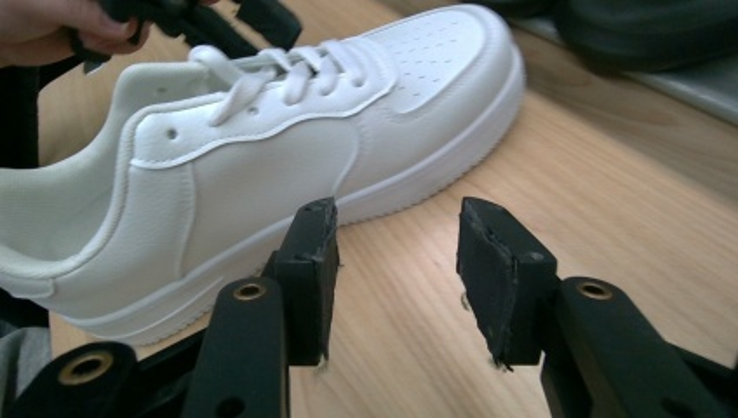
The image puts point [618, 28] at a depth of 192 millimeters.
Checking point [587, 82] against point [465, 80], the one with less depth is point [465, 80].
Point [371, 303] sits 186 millimeters from the camera.
